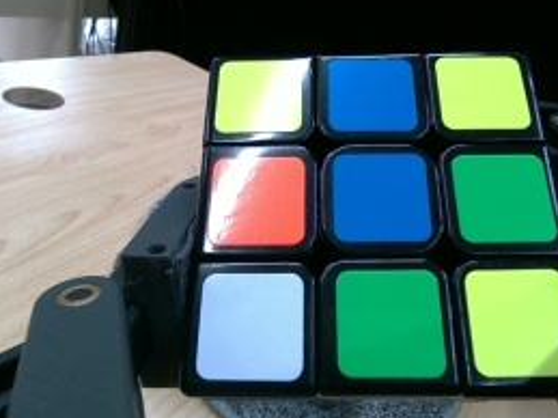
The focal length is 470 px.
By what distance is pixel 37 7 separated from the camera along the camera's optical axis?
1.574m

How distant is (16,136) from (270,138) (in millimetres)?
351

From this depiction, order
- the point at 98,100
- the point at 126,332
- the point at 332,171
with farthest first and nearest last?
1. the point at 98,100
2. the point at 332,171
3. the point at 126,332

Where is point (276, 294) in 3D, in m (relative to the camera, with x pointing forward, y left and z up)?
(0.081, 0.000, -0.015)

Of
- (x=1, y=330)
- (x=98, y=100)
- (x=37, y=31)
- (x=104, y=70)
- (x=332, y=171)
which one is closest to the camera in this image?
(x=332, y=171)

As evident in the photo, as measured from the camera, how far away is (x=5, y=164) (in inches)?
13.38

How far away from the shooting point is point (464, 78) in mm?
89

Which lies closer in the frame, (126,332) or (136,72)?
(126,332)

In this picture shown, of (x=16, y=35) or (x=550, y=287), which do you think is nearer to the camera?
(x=550, y=287)

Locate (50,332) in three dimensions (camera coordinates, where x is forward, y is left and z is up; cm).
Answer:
(6.6, 3.1, -1.7)

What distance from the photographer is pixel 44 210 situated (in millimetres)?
311

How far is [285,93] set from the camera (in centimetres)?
9.3

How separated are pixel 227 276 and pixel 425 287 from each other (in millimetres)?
34

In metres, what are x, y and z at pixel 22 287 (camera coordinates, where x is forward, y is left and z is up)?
(0.254, 0.134, -0.041)

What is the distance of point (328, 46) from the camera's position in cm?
121.5

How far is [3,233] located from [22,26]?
177.1cm

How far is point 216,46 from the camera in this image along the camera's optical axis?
4.570 feet

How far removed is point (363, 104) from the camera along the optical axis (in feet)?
0.294

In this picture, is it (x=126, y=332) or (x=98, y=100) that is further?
(x=98, y=100)

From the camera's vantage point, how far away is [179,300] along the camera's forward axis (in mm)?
80

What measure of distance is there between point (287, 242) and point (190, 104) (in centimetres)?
46.6

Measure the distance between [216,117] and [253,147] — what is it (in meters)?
0.010
